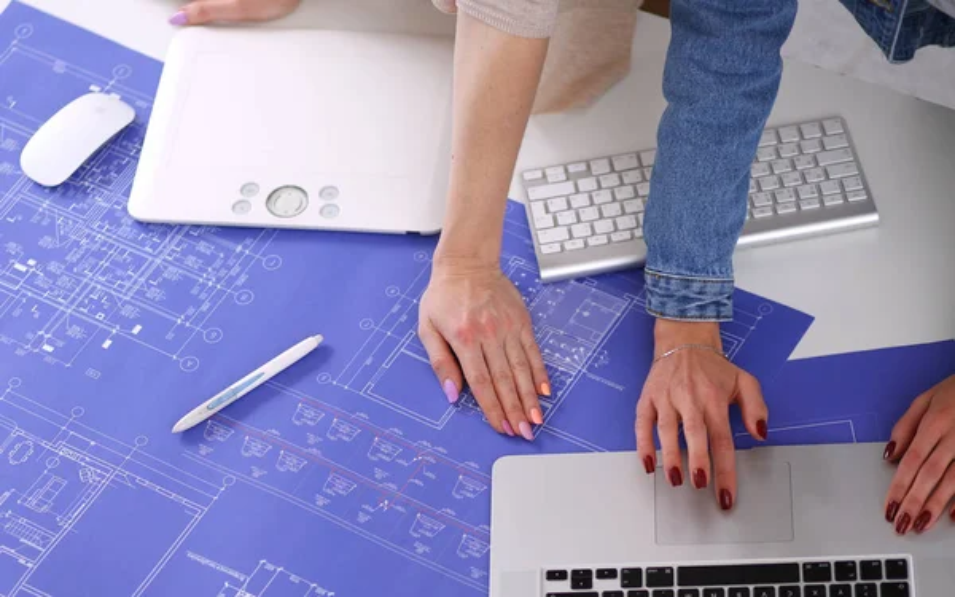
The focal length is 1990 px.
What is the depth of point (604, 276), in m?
1.646
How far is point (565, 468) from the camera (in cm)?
154.4
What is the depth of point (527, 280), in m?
1.647
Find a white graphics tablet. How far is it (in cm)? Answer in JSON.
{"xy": [298, 132], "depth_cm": 173.5}
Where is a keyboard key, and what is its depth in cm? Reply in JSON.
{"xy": [737, 573], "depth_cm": 148.4}
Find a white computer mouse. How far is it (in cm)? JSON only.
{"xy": [74, 137], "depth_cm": 173.9}
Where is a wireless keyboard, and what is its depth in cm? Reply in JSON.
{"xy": [619, 195], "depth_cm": 166.6}
